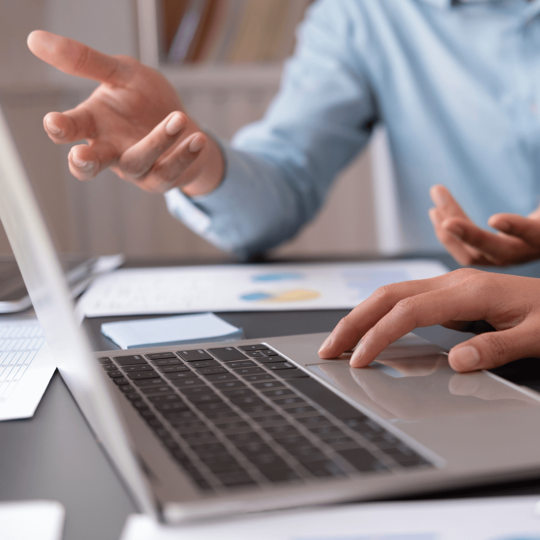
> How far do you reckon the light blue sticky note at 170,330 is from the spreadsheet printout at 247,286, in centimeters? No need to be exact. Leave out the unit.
14
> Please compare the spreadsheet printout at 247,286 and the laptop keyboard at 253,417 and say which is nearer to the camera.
laptop keyboard
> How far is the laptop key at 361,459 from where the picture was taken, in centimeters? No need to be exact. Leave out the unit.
38
